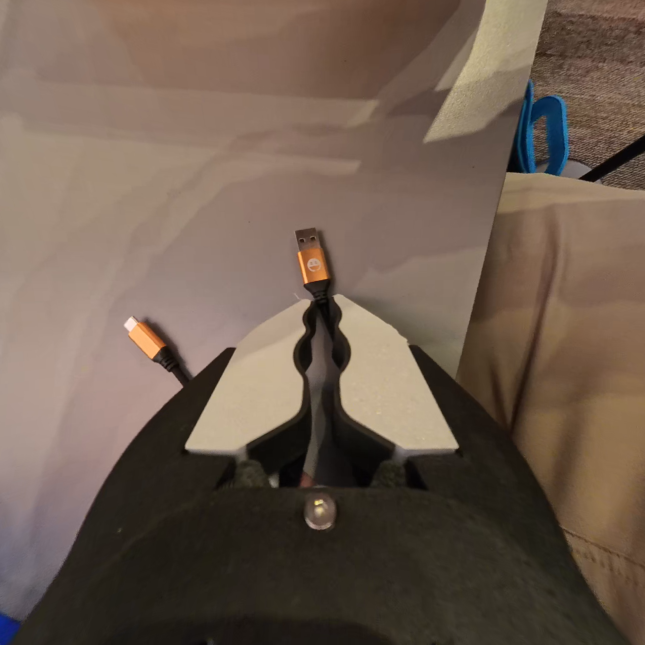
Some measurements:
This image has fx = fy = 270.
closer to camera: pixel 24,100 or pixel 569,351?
Pixel 569,351.
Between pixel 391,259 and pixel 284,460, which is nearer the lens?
Pixel 284,460.
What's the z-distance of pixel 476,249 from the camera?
About 0.137 m.
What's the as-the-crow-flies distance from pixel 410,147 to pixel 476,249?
About 0.066 m.
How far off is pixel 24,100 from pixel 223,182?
About 0.160 m.
